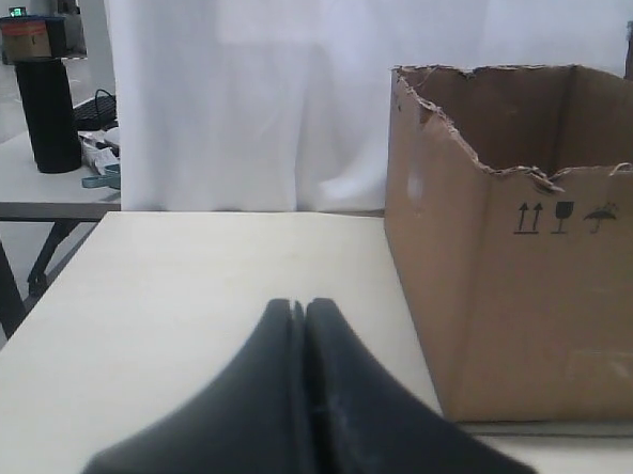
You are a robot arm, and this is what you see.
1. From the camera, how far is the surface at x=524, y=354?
35.9 cm
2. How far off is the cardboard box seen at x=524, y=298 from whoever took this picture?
33.8 cm
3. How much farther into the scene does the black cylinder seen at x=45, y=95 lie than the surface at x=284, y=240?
20.1 cm
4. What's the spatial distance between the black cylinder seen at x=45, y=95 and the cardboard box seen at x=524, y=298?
81.2 cm
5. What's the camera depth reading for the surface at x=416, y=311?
48.1 cm
